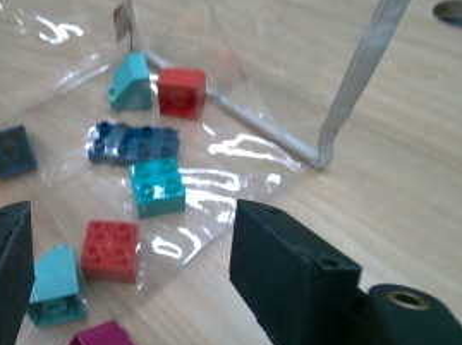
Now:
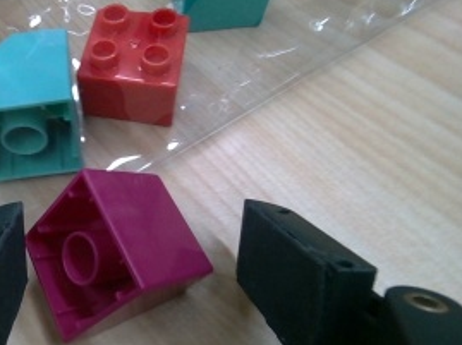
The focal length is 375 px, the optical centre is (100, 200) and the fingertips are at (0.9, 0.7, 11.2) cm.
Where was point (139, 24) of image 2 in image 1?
[111, 234]
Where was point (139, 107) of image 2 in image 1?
[116, 277]
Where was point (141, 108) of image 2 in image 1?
[117, 278]
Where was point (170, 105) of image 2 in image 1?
[133, 276]
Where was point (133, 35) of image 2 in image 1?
[108, 241]
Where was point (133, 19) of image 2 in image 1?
[107, 230]
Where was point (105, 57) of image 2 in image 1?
[94, 256]
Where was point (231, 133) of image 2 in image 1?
[170, 284]
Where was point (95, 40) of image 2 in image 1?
[88, 245]
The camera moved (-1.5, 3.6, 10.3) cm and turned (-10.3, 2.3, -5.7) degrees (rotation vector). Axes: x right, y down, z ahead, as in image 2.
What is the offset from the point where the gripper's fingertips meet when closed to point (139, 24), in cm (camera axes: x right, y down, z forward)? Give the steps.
In image 1: (111, 234)
Lens distortion: small
Without the rotation = (111, 234) rotated by (10.3, -2.3, 5.7) degrees = (96, 167)
Disparity in y = 167 − 24 = 143 px
Pixels from centre = 167 − 200 = -33 px
Depth = (focal length × move down − pixels from centre × move ahead) / disparity = (375 × 3.6 − (-33) × 10.3) / 143 = (1350 − (-339.9)) / 143 = 1689.9 / 143 = 11.8 cm
Right of the camera = (x − centre x) × depth / focal length = (139 − 100) × 11.8 / 375 = 1.2 cm
Down from the camera = (y − centre y) × depth / focal length = (24 − 200) × 11.8 / 375 = -5.5 cm
From the fingertips = (right, down, depth) − fingertips = (1.2, -5.5, 11.8) − (0.9, 0.7, 11.2) = (0.3, -6.2, 0.6) cm
Between the fingers? no
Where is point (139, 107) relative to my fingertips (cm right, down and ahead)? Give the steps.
In image 1: (116, 277)
Lens distortion: small
Without the rotation = (116, 277) rotated by (10.3, -2.3, 5.7) degrees = (96, 209)
Disparity in y = 209 − 107 = 102 px
Pixels from centre = 209 − 200 = 9 px
Depth = (focal length × move down − pixels from centre × move ahead) / disparity = (375 × 3.6 − 9 × 10.3) / 102 = (1350 − 92.7) / 102 = 1257.3 / 102 = 12.3 cm
Right of the camera = (x − centre x) × depth / focal length = (139 − 100) × 12.3 / 375 = 1.3 cm
Down from the camera = (y − centre y) × depth / focal length = (107 − 200) × 12.3 / 375 = -3.1 cm
From the fingertips = (right, down, depth) − fingertips = (1.3, -3.1, 12.3) − (0.9, 0.7, 11.2) = (0.4, -3.8, 1.1) cm
Between the fingers? no
